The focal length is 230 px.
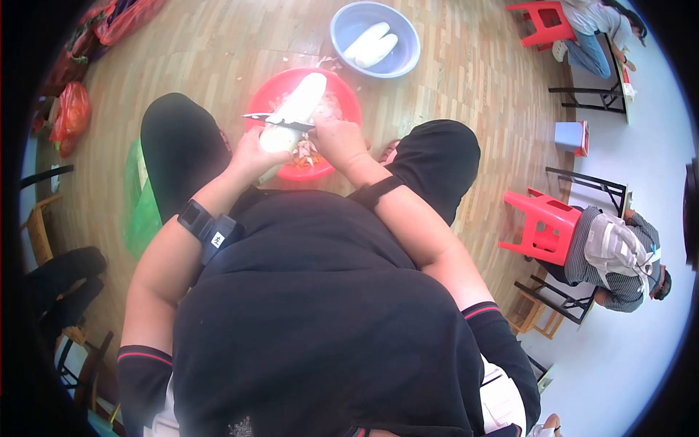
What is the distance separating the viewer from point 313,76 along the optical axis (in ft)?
1.253

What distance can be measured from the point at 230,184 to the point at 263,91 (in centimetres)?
38.1

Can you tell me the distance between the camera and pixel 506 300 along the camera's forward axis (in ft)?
4.748

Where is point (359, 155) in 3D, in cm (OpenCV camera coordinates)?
(-0.3, -9.4, 34.8)

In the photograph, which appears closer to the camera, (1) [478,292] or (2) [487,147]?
(1) [478,292]

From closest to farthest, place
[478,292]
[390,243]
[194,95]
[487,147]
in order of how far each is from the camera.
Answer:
[478,292] → [390,243] → [194,95] → [487,147]

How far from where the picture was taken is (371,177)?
1.098 ft

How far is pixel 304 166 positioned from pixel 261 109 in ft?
0.719

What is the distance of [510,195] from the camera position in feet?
3.362

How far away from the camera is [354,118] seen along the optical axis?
61.6 centimetres

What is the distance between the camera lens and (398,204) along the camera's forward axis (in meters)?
0.322

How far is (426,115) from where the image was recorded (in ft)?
2.589

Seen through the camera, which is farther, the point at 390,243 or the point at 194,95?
the point at 194,95

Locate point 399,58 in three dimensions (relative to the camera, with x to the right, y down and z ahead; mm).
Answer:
(134, -547, 639)

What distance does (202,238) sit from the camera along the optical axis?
0.225m

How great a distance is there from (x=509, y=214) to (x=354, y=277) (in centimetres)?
132.2

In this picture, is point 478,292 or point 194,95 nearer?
point 478,292

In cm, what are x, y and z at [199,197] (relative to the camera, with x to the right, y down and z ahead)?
(-20.8, -2.1, 23.2)

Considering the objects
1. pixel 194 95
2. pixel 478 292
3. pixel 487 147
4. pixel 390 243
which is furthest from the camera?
pixel 487 147

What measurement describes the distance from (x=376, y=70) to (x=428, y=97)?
0.231 meters

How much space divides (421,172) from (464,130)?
123 mm

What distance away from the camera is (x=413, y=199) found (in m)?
0.322

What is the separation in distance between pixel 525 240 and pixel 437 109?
847 mm
